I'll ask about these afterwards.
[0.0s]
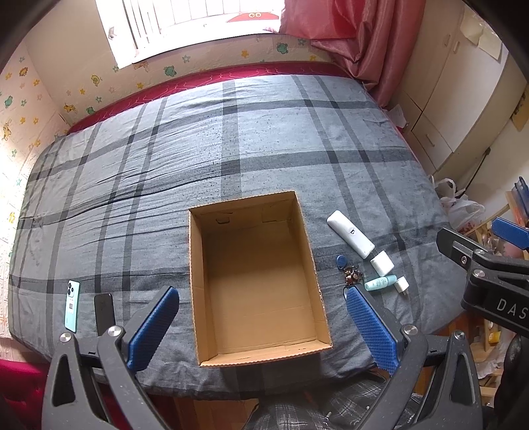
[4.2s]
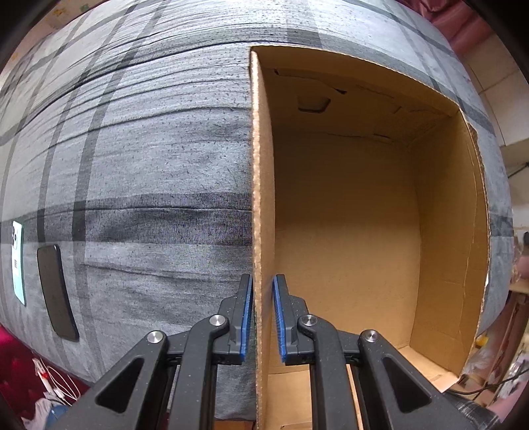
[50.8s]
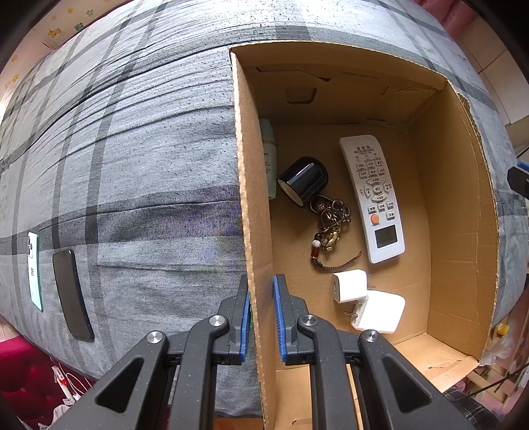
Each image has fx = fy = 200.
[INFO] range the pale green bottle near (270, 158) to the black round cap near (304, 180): 4.1 centimetres
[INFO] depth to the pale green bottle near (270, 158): 18.7 centimetres
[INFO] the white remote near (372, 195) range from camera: 18.1 centimetres
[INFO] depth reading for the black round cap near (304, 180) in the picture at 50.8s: 17.2 centimetres
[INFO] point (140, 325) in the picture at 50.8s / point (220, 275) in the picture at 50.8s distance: 13.3 centimetres
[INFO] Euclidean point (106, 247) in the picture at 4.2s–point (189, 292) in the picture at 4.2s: 11.8 centimetres
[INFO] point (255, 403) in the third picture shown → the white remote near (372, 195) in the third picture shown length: 27.5 centimetres
